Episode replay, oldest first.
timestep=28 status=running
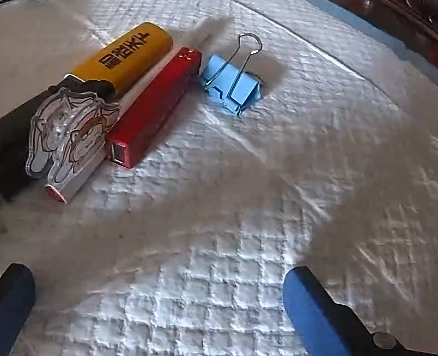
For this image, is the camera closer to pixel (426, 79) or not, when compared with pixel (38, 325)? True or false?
false
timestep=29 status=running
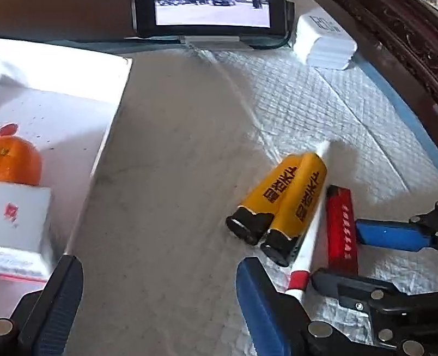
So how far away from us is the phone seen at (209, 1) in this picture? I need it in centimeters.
28.7 cm
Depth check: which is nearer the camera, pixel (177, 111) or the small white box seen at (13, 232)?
the small white box seen at (13, 232)
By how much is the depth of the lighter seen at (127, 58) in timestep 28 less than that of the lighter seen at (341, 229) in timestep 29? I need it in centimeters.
5.0 cm
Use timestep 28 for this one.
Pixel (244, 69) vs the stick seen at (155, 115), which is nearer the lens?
the stick seen at (155, 115)
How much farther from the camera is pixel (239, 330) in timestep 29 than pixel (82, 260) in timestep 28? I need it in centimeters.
5.3 cm
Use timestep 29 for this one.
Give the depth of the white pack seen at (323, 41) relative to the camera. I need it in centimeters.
32.6 cm
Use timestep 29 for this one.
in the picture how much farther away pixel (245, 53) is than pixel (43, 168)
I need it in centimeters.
13.9 cm
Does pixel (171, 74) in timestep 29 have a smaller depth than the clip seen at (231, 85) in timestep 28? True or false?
false
